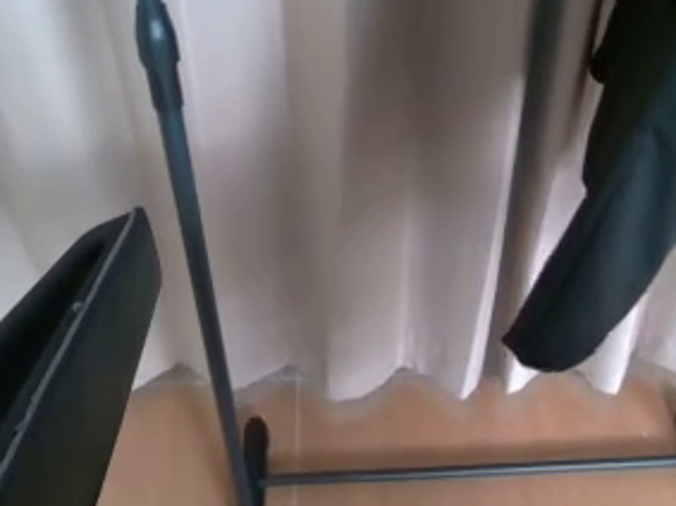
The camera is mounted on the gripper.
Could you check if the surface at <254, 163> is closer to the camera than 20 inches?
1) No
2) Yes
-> 1)
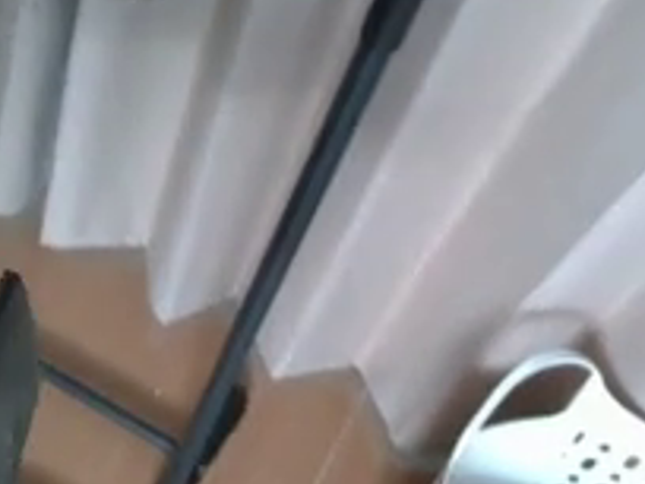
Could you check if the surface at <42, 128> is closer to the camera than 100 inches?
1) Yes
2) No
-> 1)
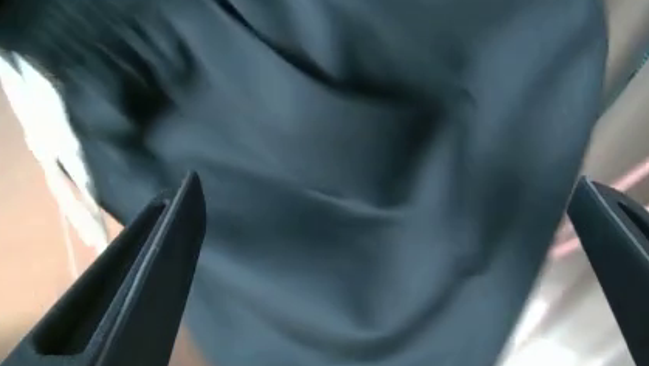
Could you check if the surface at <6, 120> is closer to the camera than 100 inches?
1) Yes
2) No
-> 1)
